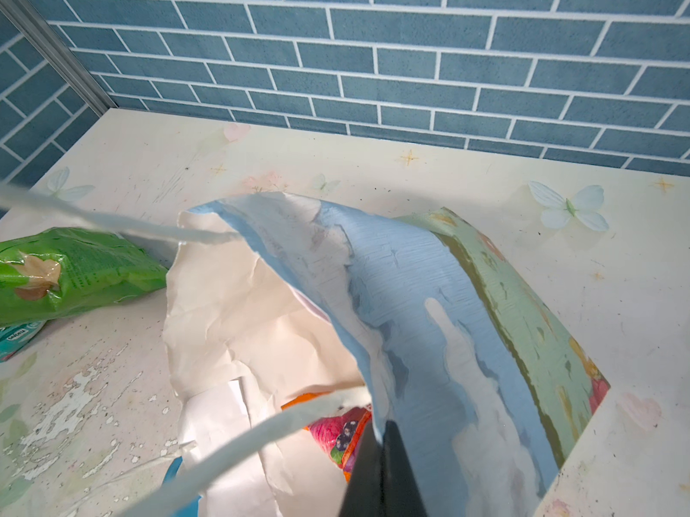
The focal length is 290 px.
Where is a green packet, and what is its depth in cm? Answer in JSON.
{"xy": [55, 273], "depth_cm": 30.2}
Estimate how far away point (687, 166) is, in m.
0.436
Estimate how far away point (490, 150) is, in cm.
49.1
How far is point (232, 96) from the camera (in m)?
0.534
